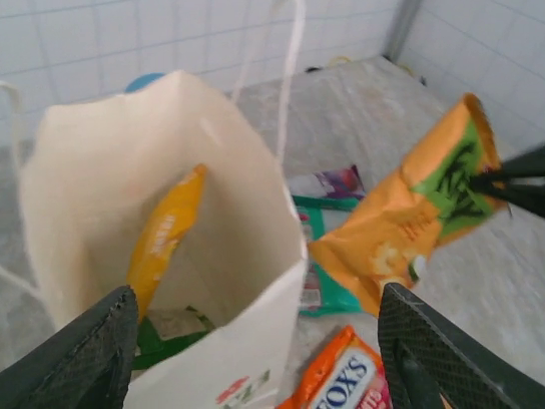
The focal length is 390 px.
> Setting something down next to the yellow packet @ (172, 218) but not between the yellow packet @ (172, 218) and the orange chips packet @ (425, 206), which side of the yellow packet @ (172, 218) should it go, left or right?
Left
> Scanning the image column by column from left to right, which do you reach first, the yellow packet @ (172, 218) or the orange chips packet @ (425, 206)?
The yellow packet
